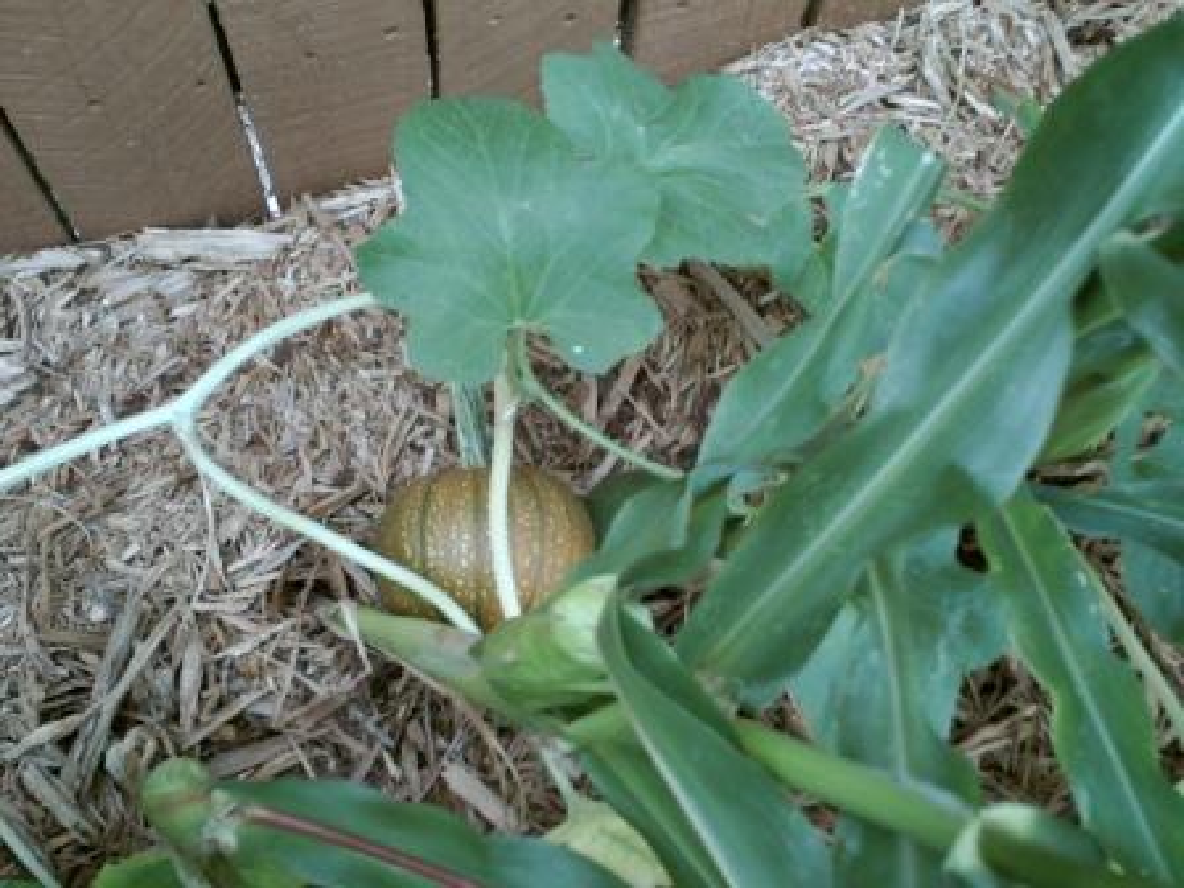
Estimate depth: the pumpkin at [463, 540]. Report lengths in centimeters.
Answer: 133.1 cm.
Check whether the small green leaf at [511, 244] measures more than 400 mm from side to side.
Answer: No.
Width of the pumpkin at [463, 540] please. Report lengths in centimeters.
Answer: 13.2 cm.
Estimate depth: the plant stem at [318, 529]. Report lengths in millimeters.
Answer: 1296 mm.
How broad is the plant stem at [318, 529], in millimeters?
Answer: 11 mm.
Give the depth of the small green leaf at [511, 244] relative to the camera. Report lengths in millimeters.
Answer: 1283 mm.
